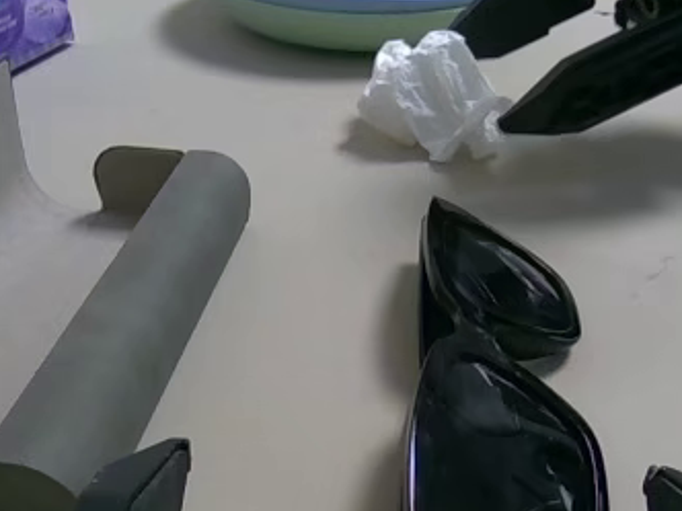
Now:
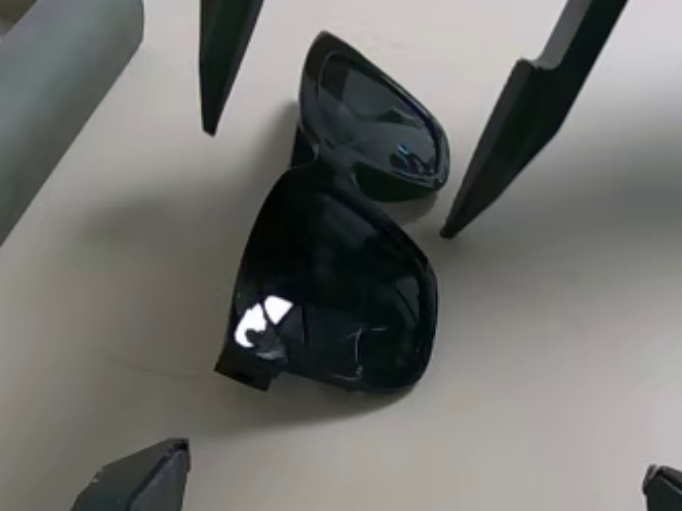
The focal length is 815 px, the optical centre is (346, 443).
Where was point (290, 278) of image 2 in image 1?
[455, 455]
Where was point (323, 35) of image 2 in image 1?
[436, 201]
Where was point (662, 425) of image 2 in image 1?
out of view
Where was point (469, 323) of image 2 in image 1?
[633, 483]
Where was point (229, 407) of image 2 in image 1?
out of view
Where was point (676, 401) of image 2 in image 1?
out of view
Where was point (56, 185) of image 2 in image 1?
[186, 372]
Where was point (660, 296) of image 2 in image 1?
out of view
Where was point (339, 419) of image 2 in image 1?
out of view
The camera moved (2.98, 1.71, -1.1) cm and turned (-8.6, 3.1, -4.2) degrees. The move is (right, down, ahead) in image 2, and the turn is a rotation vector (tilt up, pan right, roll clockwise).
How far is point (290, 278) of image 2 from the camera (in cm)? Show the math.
Match in image 1: (455, 455)
Lens distortion: small
With the camera's turn undone = (455, 455) rotated by (8.6, -3.1, 4.2) degrees = (414, 339)
Shift in x = 414 − 290 = 124 px
Pixels from centre = 414 − 346 = 68 px
Depth = (focal length × move right − pixels from centre × move ahead) ÷ shift = (815 × 2.98 − 68 × (-1.1)) ÷ 124 = (2428.7 − (-74.8)) ÷ 124 = 2503.5 ÷ 124 = 20.2 cm
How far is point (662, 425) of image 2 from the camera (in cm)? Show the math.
Match in image 1: out of view, so can't triangulate
Depth ≈ 21.6 cm
